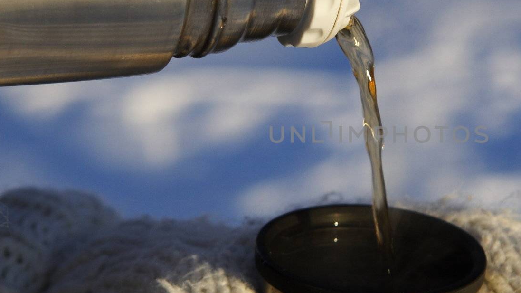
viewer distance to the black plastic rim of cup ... 40.8 cm
